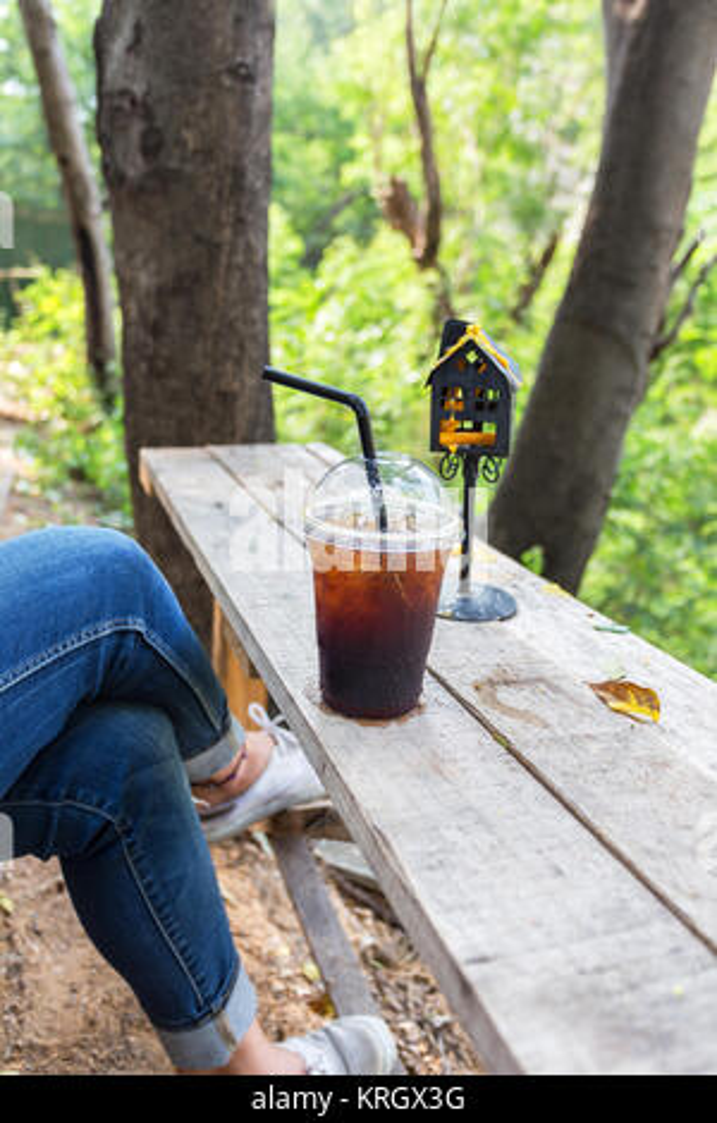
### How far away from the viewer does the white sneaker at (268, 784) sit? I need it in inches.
Roughly 47.5in.

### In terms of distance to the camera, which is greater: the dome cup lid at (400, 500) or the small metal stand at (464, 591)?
The small metal stand.

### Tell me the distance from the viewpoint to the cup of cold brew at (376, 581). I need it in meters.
Roughly 0.784m.

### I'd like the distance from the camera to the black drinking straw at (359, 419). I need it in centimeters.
Roughly 81.9cm.

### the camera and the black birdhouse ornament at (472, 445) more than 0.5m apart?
Yes.

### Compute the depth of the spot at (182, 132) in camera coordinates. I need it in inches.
Roughly 58.5in.

